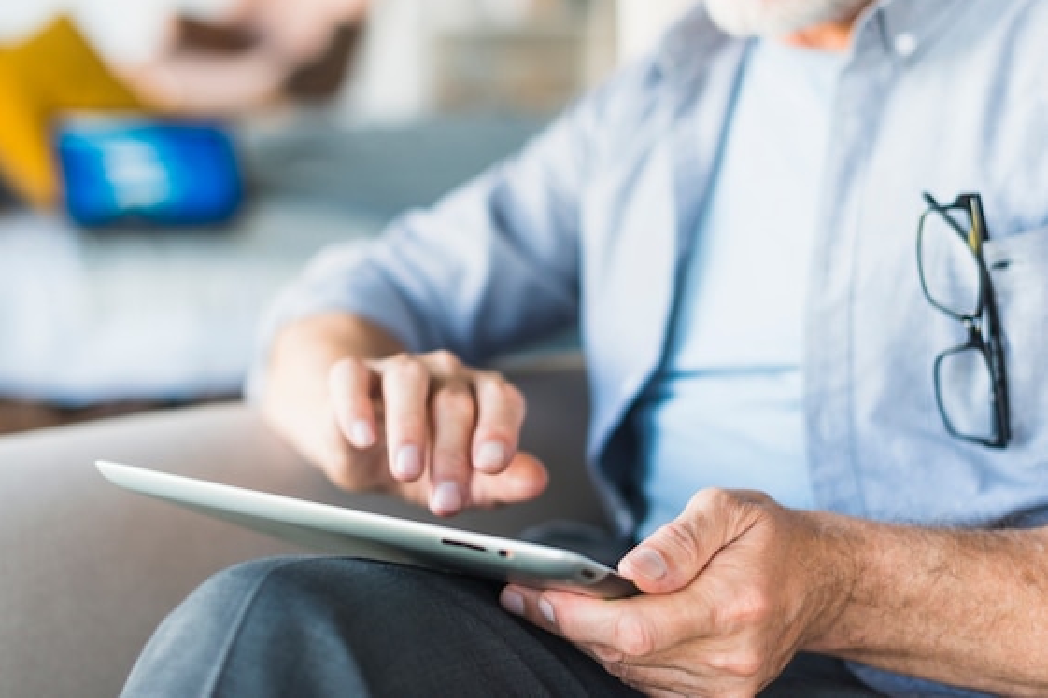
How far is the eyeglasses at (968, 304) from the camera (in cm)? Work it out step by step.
Endpoints: (959, 195), (991, 447)
Physical span: about 16.4 cm
Apparent span = sqrt((991 - 959)^2 + (447 - 195)^2) = 254 px
Focal length: about 1320 px
Depth = focal length * physical span / apparent span = 1320 * 16.4 / 254 = 85.2 cm
